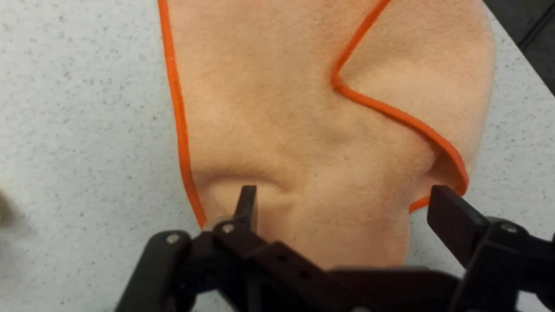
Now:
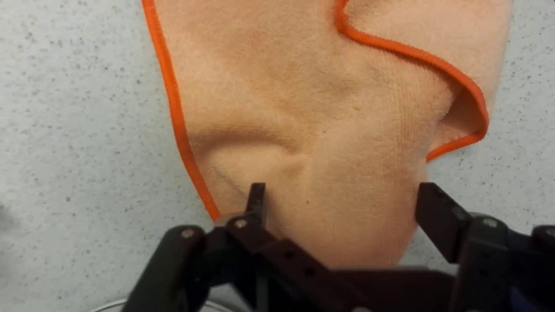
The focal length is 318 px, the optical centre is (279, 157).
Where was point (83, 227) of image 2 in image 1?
[91, 241]
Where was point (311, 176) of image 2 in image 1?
[299, 215]
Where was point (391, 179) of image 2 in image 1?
[371, 226]
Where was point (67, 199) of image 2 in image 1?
[81, 214]
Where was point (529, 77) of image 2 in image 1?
[513, 140]
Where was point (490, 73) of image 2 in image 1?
[468, 138]
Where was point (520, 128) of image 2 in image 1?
[504, 186]
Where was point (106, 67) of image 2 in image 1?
[128, 104]
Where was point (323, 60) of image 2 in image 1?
[319, 112]
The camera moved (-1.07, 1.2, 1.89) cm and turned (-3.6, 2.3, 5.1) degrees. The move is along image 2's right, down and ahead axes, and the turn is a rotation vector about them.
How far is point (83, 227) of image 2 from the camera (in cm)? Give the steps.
In image 1: (91, 241)
Lens distortion: small
With the camera's turn undone = (91, 241) rotated by (3.6, -2.3, -5.1) degrees = (84, 239)
Disparity in y = 239 - 227 = 12 px
Pixels from centre = 239 - 157 = 82 px
Depth = (focal length · move down - pixels from centre · move ahead) / disparity = (318 · 1.2 - 82 · 1.89) / 12 = (381.6 - 154.98) / 12 = 226.62 / 12 = 18.9 cm
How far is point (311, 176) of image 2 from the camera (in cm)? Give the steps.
In image 1: (299, 215)
Lens distortion: small
With the camera's turn undone = (299, 215) rotated by (3.6, -2.3, -5.1) degrees = (290, 193)
Disparity in x = 290 - 311 = -21 px
Pixels from centre = 290 - 279 = 11 px
Depth = (focal length · move right - pixels from centre · move ahead) / disparity = (318 · (-1.07) - 11 · 1.89) / (-21) = (-340.26 - 20.79) / (-21) = -361.05 / (-21) = 17.2 cm
